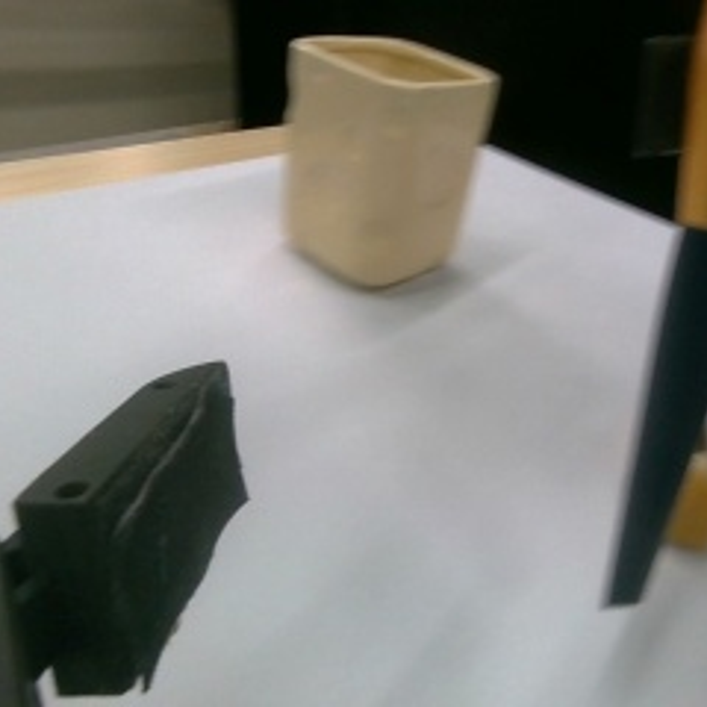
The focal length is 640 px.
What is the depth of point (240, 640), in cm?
17.6
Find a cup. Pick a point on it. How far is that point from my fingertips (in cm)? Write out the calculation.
Where the fingertips would meet: at (479, 396), depth ≈ 11.4 cm
Cup: at (390, 101), depth ≈ 27.9 cm
Ahead = object depth - fingertip depth = 27.9 - 11.4 = 16.5 cm
Right of the fingertips ≈ -2.5 cm
Down from the fingertips ≈ -11.8 cm
Total distance = √(ahead² + right² + down²) = √(16.5² + (-2.5)² + (-11.8)²) = 20.4 cm
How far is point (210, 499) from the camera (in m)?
0.089
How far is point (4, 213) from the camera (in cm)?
33.5
